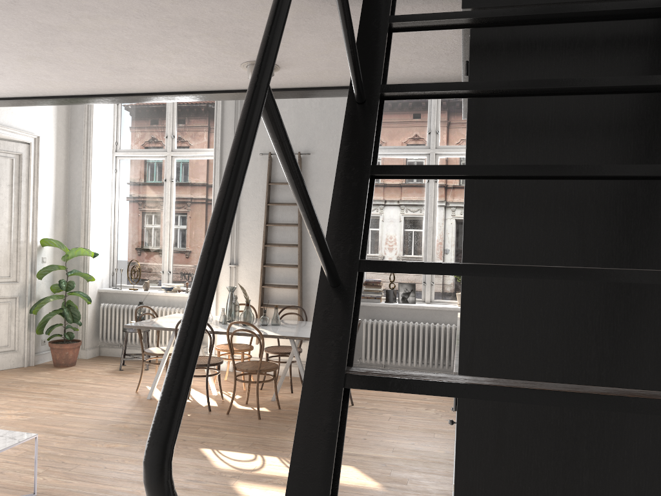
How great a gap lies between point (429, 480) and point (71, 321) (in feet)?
16.7

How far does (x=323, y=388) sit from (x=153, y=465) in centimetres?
61

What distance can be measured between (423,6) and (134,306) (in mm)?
6728

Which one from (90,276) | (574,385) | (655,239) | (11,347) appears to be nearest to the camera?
(574,385)

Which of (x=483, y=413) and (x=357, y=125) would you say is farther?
(x=483, y=413)

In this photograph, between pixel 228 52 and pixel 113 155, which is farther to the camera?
pixel 113 155

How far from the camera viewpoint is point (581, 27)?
5.10 ft

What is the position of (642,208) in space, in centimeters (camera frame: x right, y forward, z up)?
(83, 152, 12)

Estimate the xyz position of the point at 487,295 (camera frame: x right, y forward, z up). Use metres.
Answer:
(0.44, 1.61, -0.12)

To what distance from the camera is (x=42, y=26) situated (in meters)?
2.22

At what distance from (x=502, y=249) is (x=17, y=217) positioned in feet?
23.1

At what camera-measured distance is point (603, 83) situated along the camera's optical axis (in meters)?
1.29

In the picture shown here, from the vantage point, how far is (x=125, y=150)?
8224 mm

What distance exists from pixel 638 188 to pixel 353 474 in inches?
127

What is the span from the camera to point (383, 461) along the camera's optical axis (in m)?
4.41

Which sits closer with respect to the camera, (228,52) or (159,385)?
(228,52)

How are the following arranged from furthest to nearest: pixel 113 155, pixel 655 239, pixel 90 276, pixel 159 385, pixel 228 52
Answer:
pixel 113 155 > pixel 90 276 > pixel 159 385 > pixel 228 52 > pixel 655 239

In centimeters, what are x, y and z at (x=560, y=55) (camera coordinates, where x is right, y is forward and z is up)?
(63, 157, 54)

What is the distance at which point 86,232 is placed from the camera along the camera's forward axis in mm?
7816

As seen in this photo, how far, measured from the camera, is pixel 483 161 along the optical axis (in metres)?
1.61

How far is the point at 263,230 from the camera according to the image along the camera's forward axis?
23.4 ft

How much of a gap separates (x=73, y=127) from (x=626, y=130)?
778 centimetres

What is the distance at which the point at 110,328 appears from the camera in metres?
7.86
